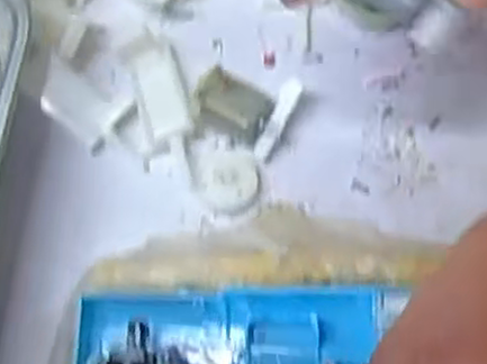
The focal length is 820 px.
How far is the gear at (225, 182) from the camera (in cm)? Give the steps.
Endpoints: (229, 148), (229, 216)
True size ≈ 2.4 cm
Size in the image = 216 − 148 = 68 px
Depth = focal length × true size / size in the image = 820 × 2.4 / 68 = 28.9 cm
